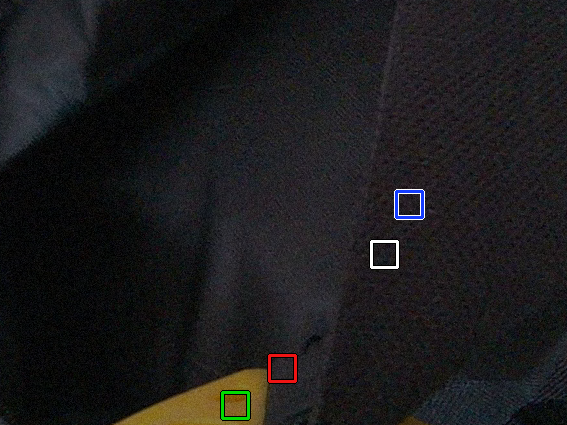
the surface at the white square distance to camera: 6.2 centimeters
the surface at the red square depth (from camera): 8.9 centimeters
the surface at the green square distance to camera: 7.6 centimeters
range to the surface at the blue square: 6.3 centimeters
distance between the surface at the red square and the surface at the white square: 3.7 centimeters
